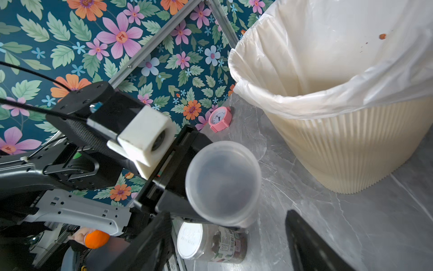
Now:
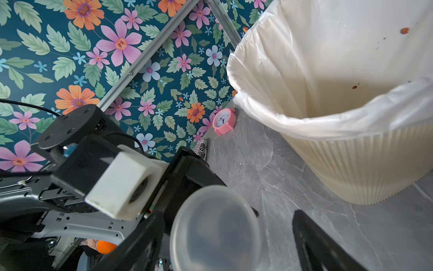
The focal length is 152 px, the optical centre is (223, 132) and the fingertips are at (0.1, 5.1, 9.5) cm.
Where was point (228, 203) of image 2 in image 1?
[235, 161]
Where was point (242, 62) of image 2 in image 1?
[242, 57]
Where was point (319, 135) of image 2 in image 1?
[309, 112]
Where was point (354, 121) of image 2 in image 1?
[336, 95]
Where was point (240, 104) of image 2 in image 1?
[240, 92]
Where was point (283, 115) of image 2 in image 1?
[280, 95]
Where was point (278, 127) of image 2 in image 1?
[274, 107]
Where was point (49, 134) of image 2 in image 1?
[63, 105]
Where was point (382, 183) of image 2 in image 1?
[362, 168]
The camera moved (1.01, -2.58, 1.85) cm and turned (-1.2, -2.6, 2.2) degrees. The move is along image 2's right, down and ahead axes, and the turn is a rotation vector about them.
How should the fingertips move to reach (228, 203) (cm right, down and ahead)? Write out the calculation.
In image 1: (235, 161)
Lens distortion: small
Without the rotation = (235, 161) rotated by (1.2, 2.6, -2.2) degrees = (243, 157)
Parallax in y = 157 - 203 = -46 px
Pixels from centre = 157 - 132 = 25 px
Depth = (focal length × move down - pixels from centre × move ahead) / parallax = (152 × (-2.58) - 25 × 1.85) / (-46) = (-392.16 - 46.25) / (-46) = -438.41 / (-46) = 9.5 cm
Right of the camera ≈ 0.3 cm
Down from the camera ≈ 4.2 cm
Offset = (right, down, depth) - fingertips = (0.3, 4.2, 9.5) - (0.1, 5.1, 9.5) = (0.2, -0.9, 0.0) cm
If I closed now, would that point be between the fingertips? yes
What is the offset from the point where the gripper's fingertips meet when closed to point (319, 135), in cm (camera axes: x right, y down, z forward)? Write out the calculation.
In image 1: (309, 112)
Lens distortion: small
Without the rotation = (309, 112) rotated by (1.2, 2.6, -2.2) degrees = (318, 105)
Parallax in y = 105 - 135 = -30 px
Pixels from centre = 105 - 132 = -27 px
Depth = (focal length × move down - pixels from centre × move ahead) / parallax = (152 × (-2.58) - (-27) × 1.85) / (-30) = (-392.16 - (-49.95)) / (-30) = -342.21 / (-30) = 11.4 cm
Right of the camera = (x - centre x) × depth / focal length = (319 - 223) × 11.4 / 152 = 7.2 cm
Down from the camera = (y - centre y) × depth / focal length = (135 - 132) × 11.4 / 152 = 0.2 cm
Offset = (right, down, depth) - fingertips = (7.2, 0.2, 11.4) - (0.1, 5.1, 9.5) = (7.1, -4.9, 1.9) cm
If I closed now, would that point be between the fingertips? no
